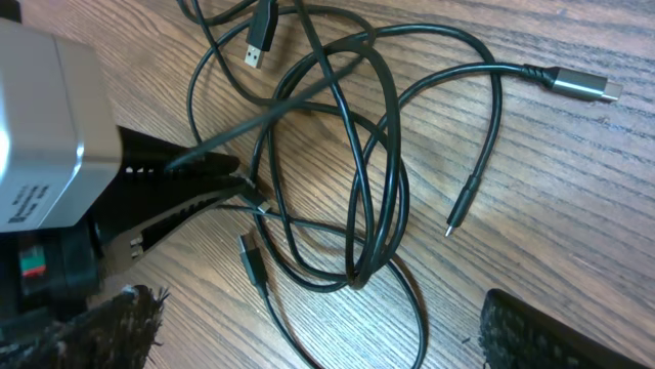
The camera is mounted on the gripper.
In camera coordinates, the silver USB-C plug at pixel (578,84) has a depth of 15.6 cm.
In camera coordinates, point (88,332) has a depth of 6.7 cm.
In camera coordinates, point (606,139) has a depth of 15.9 cm.
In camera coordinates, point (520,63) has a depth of 17.4 cm.
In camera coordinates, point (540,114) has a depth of 17.1 cm.
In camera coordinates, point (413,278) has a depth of 20.5 cm.
